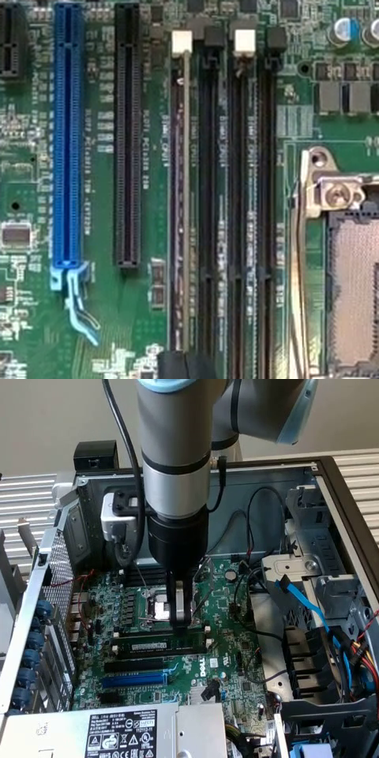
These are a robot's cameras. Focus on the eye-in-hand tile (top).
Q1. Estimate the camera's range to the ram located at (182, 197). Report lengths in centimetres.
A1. It's roughly 19.6 cm from the lens.

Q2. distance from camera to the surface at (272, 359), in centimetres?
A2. The depth is 20.3 cm.

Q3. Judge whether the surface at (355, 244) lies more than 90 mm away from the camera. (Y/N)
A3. Y.

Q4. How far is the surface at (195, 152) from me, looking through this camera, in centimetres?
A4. Estimated at 19.9 cm.

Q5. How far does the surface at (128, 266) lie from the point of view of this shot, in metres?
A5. Maybe 0.190 m.

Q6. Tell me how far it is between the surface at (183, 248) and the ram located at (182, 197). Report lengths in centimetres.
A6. approx 1.8 cm

